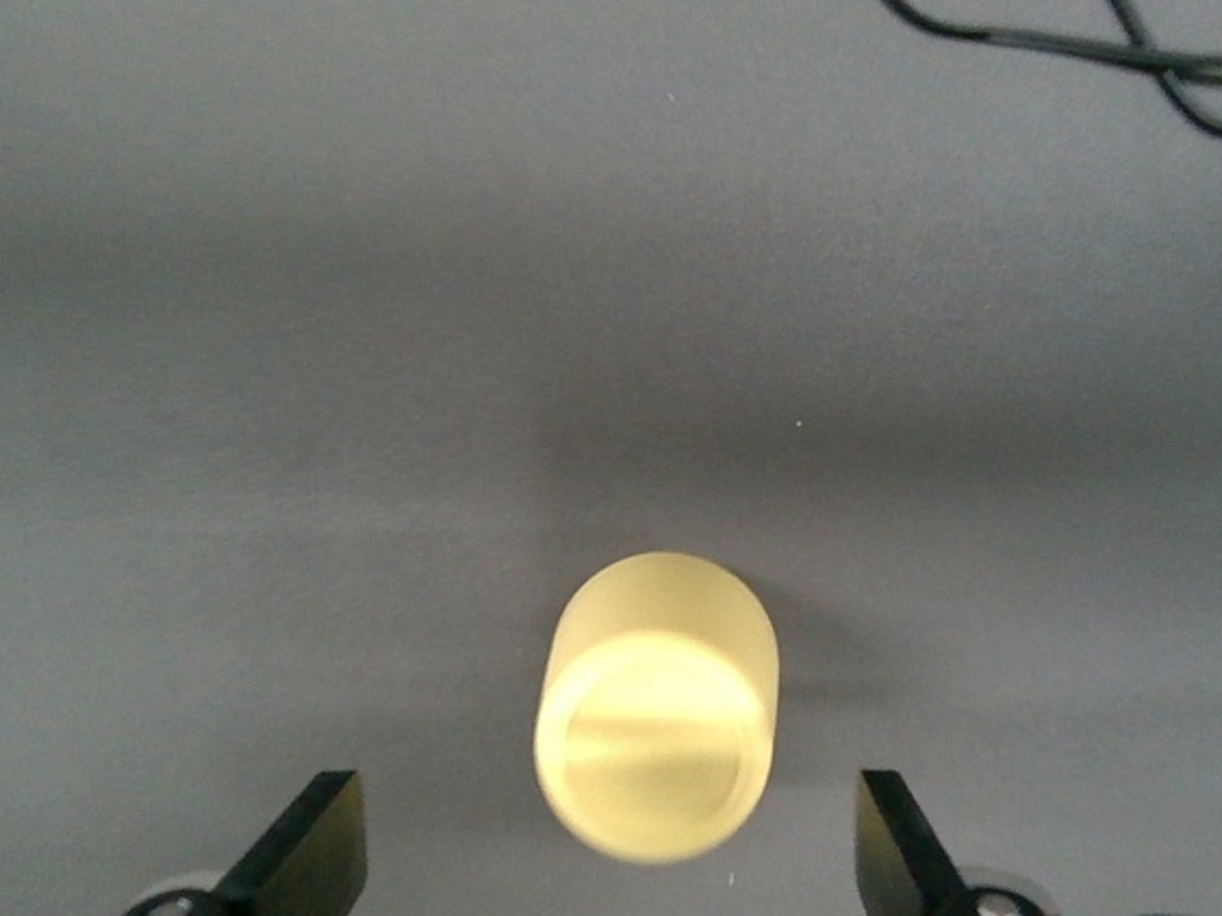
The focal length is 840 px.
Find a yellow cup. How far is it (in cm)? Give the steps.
Position in the image: (658, 695)
Edge pixels: (542, 693), (773, 722)
Apparent size = sqrt((773 - 542)^2 + (722 - 693)^2) = 233 px
Actual size ≈ 5.7 cm
Depth = focal length * actual size / apparent size = 840 * 5.7 / 233 = 20.5 cm
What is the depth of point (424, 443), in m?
0.286
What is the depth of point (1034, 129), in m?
0.271
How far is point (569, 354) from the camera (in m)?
0.282
